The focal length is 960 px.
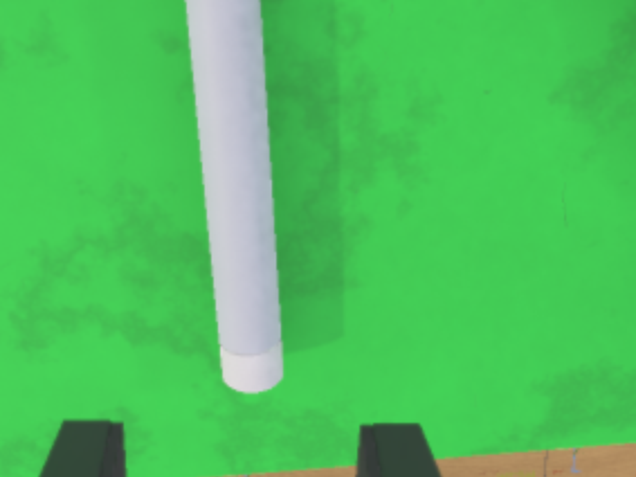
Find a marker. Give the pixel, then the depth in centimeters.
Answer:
(234, 142), 24.9 centimeters

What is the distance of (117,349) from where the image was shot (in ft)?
0.968

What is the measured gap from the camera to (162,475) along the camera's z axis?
318 mm

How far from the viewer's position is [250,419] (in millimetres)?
311

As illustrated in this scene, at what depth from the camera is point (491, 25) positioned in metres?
0.260
